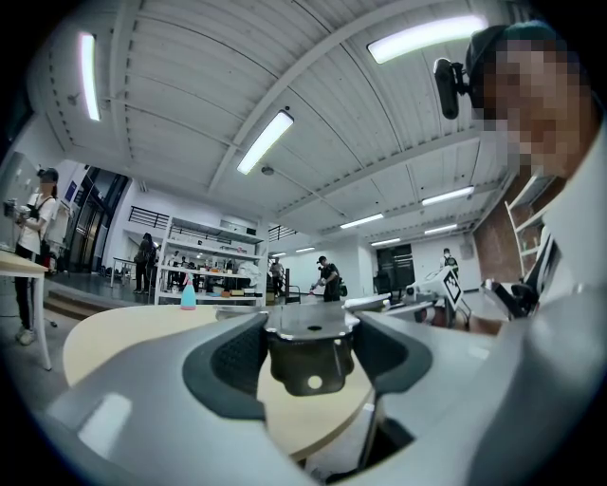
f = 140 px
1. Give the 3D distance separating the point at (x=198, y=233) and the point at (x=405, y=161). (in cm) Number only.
384.1
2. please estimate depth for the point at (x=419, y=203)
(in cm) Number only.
312.9
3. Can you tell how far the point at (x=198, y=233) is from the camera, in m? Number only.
2.415
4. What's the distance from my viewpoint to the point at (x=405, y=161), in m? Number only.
1.782
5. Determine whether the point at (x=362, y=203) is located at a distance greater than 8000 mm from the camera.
No.
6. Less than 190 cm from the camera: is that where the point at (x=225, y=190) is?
No.
